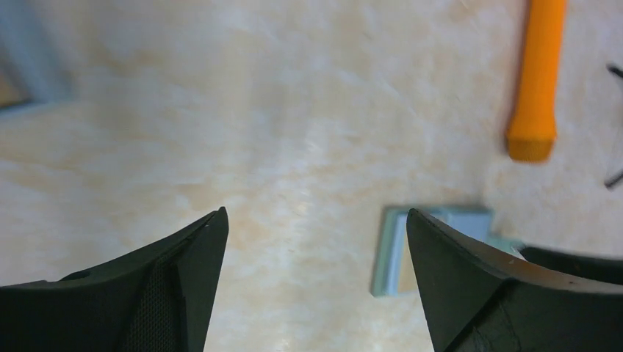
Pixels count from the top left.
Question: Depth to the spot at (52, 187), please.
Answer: It's roughly 22.1 cm from the lens.

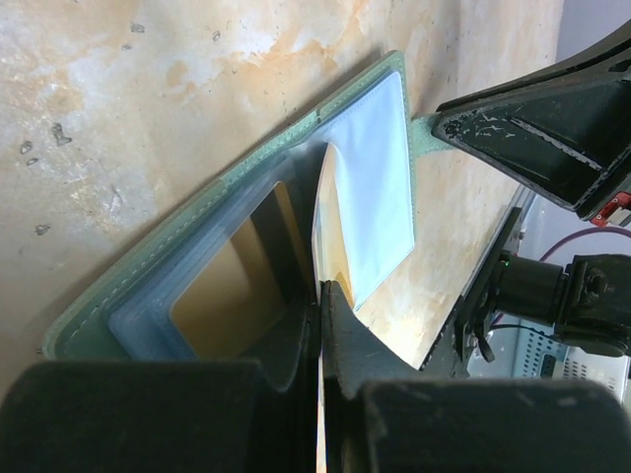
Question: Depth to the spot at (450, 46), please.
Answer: It's roughly 23.5 cm from the lens.

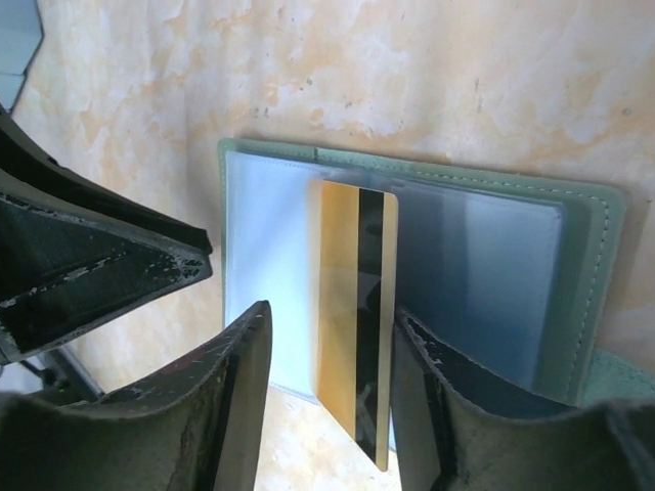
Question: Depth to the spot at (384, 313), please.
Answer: It's roughly 13.7 cm from the lens.

